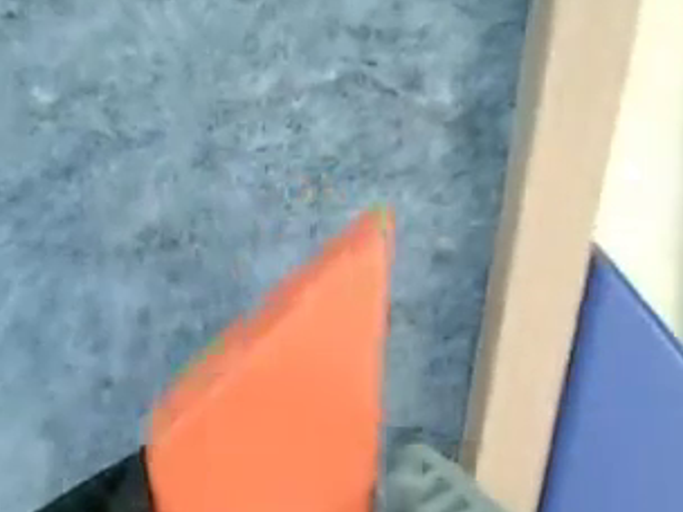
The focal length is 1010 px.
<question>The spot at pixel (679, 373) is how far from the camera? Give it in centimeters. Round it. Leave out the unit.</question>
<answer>14</answer>
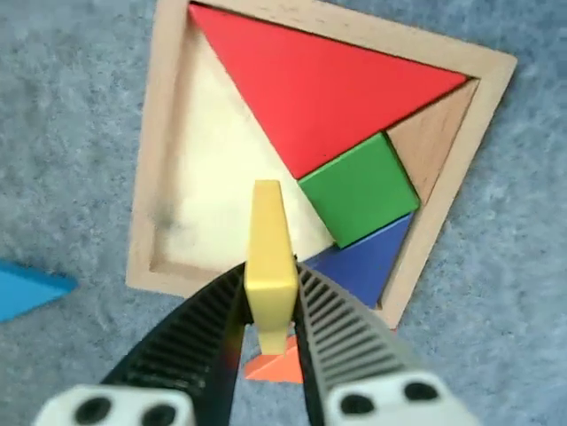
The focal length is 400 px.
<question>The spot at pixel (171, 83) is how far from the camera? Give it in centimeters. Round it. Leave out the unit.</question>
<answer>14</answer>
